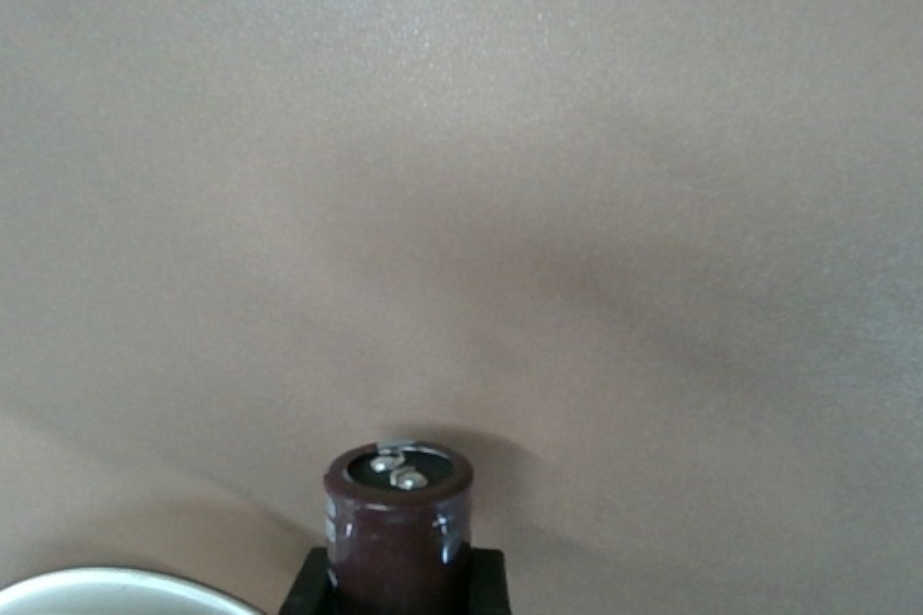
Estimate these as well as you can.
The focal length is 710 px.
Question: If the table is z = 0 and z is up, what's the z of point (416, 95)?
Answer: around 0 millimeters

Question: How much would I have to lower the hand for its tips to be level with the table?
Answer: around 20 millimeters

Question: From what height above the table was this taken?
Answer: around 156 millimeters

